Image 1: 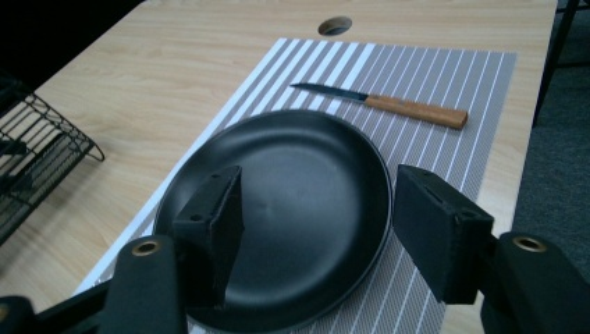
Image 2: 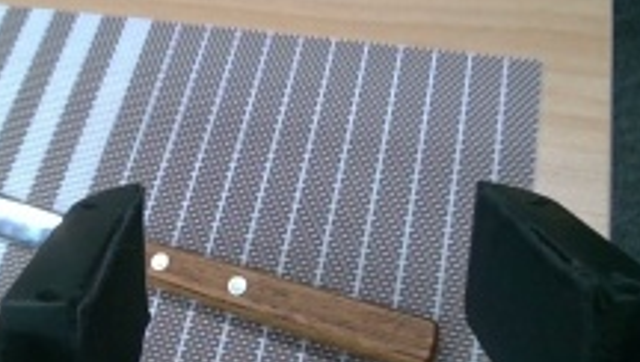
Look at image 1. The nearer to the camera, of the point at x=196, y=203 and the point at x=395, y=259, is the point at x=196, y=203.
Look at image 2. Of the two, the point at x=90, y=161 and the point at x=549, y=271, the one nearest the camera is the point at x=549, y=271.
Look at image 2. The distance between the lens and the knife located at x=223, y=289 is 0.200 m.
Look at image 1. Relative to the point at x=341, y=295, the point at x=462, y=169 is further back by 0.055 m.
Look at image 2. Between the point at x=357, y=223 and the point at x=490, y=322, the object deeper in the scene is the point at x=357, y=223.
